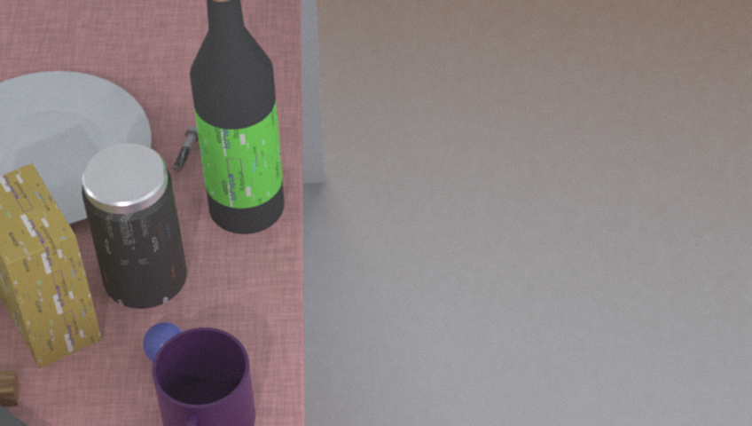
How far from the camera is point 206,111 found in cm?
134.2

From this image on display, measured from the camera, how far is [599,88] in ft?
8.69

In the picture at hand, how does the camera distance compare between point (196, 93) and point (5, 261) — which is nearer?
point (5, 261)

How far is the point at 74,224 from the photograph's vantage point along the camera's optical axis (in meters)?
1.47

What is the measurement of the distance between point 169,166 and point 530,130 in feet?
3.83

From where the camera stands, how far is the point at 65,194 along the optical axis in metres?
1.49

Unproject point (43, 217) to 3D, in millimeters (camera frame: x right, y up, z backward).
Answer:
(-287, -4, -1277)

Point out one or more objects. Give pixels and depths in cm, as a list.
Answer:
- bolt [185, 148]: 152.3 cm
- box [43, 271]: 127.4 cm

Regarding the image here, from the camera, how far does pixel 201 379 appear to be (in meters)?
1.35

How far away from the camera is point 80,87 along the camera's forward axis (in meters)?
1.58

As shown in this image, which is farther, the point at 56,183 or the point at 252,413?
the point at 56,183

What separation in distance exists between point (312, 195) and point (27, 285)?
1.23 meters

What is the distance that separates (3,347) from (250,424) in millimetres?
254

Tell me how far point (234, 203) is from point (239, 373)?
7.37 inches

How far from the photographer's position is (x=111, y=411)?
1.33m

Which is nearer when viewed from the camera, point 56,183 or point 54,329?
point 54,329

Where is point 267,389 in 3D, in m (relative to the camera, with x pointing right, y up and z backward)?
(-0.099, -0.160, -1.347)

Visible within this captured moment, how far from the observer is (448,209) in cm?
246.7
